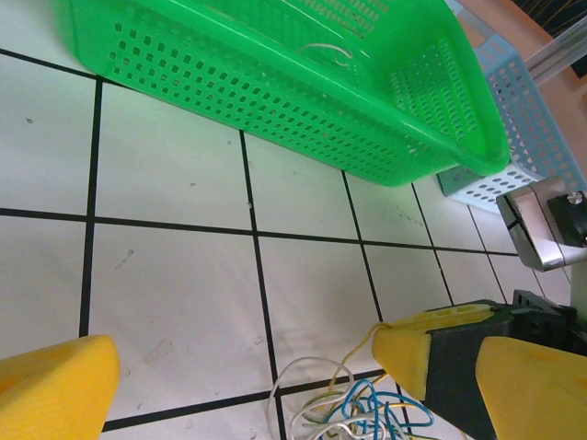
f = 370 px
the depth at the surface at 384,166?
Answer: Around 30.2 centimetres
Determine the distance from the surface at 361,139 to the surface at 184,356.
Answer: Around 18.6 centimetres
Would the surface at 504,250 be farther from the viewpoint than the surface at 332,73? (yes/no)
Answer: Yes
